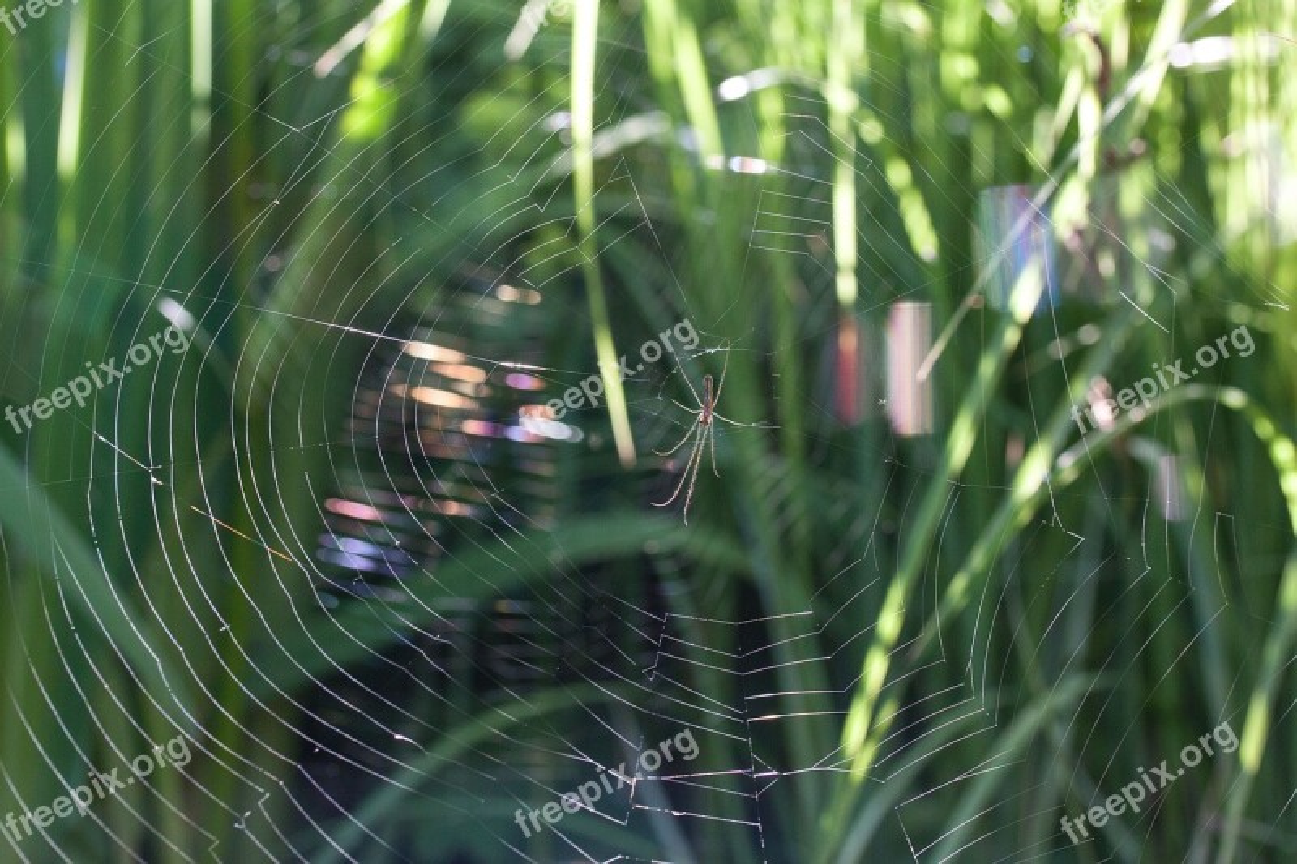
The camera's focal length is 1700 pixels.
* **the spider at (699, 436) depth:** 8.5 in
